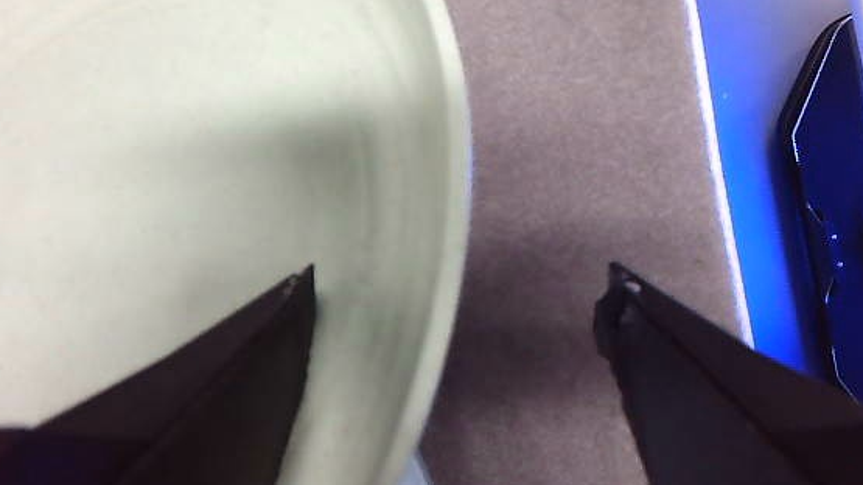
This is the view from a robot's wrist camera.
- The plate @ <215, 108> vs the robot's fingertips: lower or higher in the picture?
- In the picture, the plate @ <215, 108> appears higher than the robot's fingertips.
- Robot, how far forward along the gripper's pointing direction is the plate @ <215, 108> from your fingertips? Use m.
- Close to 0.051 m.
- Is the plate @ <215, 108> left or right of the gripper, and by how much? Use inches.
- Close to 2.4 in to the left.
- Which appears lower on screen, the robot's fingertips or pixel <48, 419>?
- In the picture, pixel <48, 419> appears lower than the robot's fingertips.
